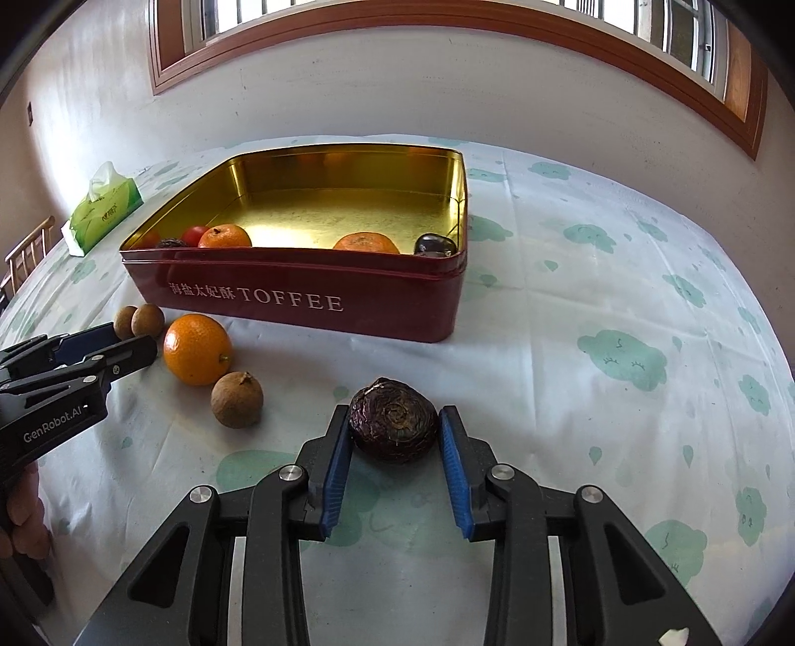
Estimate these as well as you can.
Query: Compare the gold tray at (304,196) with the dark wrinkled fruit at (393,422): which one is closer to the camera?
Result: dark wrinkled fruit
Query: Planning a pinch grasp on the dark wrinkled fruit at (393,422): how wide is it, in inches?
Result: 1.4
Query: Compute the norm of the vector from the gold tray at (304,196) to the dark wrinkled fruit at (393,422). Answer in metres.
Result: 0.253
